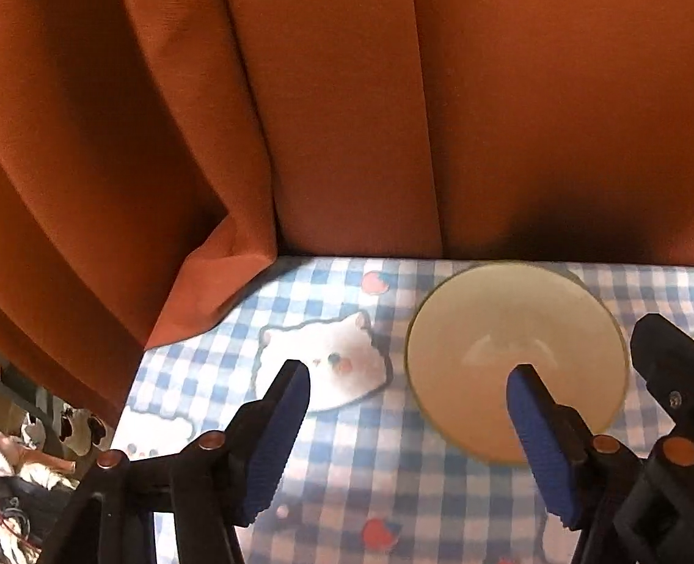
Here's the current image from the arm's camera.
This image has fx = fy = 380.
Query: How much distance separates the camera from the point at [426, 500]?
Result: 7.9 inches
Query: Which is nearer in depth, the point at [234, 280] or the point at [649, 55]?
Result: the point at [649, 55]
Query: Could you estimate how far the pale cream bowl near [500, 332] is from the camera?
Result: 8.8 inches
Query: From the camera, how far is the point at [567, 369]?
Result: 7.7 inches
